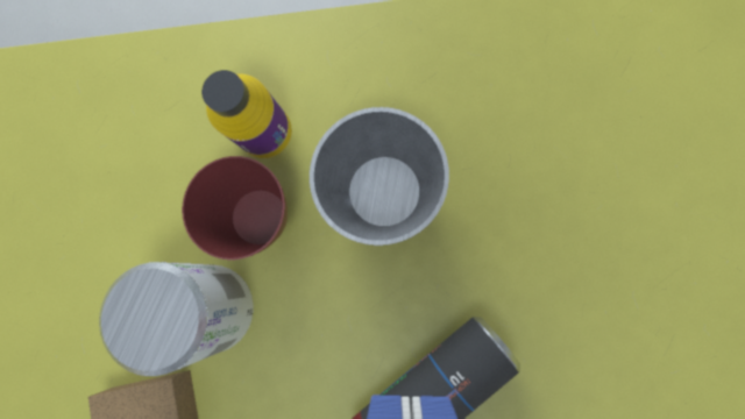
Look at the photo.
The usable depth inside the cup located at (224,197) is 6.9 cm.
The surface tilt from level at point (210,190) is 79°.
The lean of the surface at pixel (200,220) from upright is 11°.
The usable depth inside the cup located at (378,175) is 7.5 cm.
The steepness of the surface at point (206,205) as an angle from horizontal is 78°.
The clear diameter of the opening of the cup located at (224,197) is 7.5 cm.
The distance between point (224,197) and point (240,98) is 10.7 cm.
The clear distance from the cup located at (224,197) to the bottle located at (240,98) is 1.4 cm.
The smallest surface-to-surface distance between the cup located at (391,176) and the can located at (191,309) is 9.2 cm.
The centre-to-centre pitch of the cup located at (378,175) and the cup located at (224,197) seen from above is 11.1 cm.
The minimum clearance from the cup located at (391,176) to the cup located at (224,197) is 2.3 cm.
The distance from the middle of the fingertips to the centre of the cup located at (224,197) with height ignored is 15.9 cm.
